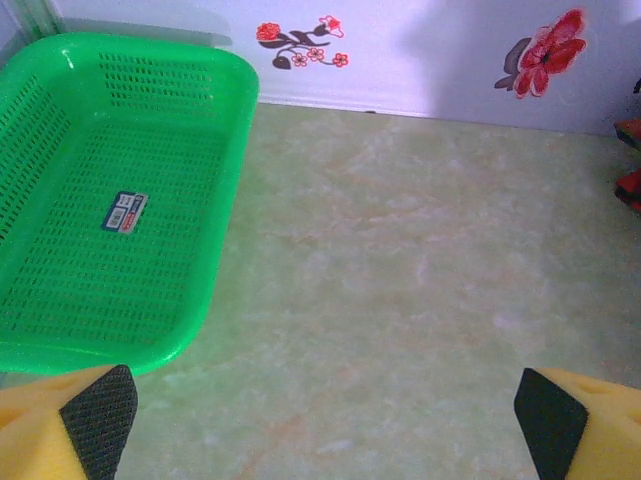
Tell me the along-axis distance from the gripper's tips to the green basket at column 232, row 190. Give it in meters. 0.271 m.
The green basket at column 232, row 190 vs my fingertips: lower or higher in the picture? Higher.
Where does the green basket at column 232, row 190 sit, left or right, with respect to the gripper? Left.
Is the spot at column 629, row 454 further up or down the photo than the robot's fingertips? Down.
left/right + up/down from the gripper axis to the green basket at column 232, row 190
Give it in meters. Left by 0.088 m / down by 0.066 m.
